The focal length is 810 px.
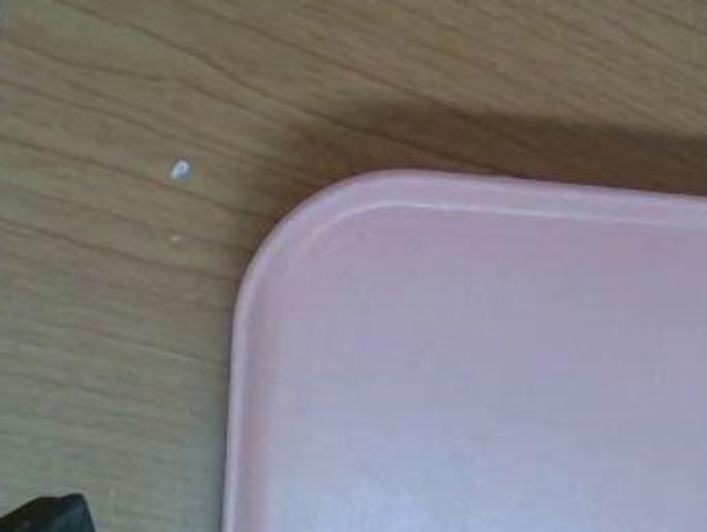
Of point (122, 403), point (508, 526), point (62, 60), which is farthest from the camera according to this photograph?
point (508, 526)

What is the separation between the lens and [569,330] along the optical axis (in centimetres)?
19.0

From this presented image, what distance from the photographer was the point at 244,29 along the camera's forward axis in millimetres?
164

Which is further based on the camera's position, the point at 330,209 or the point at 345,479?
the point at 345,479

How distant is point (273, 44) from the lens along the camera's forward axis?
165mm

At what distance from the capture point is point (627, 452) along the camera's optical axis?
20.3 centimetres

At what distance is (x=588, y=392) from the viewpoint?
0.643 feet

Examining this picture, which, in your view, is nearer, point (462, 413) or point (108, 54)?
point (108, 54)

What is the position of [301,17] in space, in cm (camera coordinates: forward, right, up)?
(16.4, -1.0, 5.0)

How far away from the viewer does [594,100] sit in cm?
17.6

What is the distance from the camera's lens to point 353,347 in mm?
184

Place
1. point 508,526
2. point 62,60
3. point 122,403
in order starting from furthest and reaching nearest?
point 508,526 > point 122,403 > point 62,60

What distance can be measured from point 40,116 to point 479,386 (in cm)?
11.1

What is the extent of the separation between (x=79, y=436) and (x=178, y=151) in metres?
0.067

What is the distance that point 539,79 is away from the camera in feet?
0.570

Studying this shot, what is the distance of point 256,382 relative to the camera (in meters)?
0.180

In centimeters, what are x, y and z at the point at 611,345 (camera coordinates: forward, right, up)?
(19.3, 6.4, -2.0)

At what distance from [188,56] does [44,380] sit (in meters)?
0.075

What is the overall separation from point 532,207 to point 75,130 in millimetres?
96

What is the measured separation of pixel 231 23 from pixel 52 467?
10.3cm

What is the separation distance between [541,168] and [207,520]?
0.371 feet

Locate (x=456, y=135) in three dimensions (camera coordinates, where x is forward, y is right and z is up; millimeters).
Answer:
(175, 23, 29)
